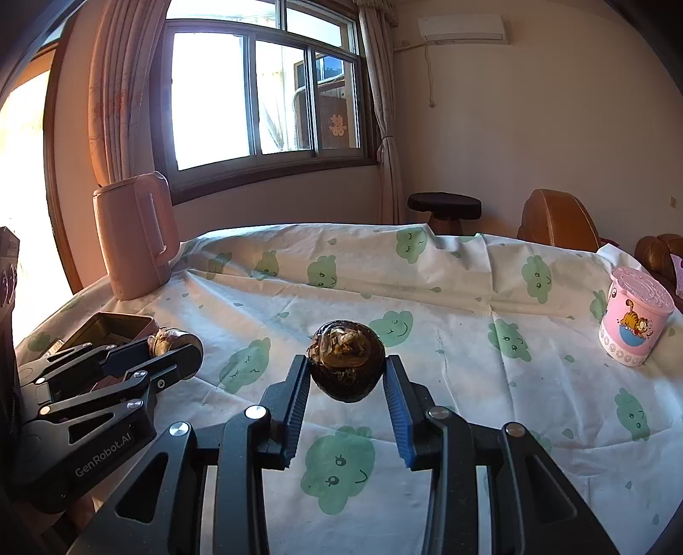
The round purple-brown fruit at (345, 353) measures 35 mm across.
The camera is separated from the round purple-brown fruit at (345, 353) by 111 mm.
